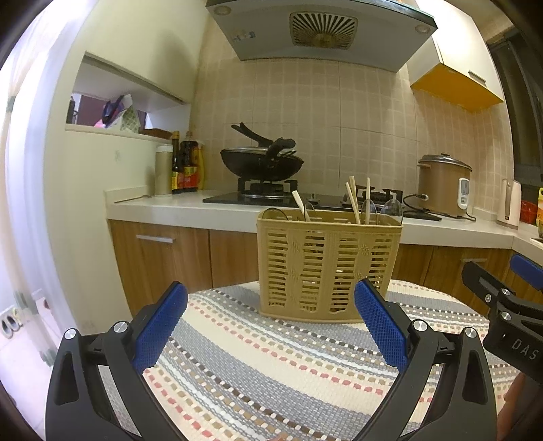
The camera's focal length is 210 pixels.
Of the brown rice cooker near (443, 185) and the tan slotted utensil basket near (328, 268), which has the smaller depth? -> tan slotted utensil basket
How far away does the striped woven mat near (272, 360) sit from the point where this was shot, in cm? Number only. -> 20.3
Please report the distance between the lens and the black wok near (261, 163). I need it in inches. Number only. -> 24.7
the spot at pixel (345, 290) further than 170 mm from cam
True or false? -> True.
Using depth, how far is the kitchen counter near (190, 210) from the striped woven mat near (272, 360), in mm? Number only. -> 392
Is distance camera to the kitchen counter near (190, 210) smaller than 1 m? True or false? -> True.
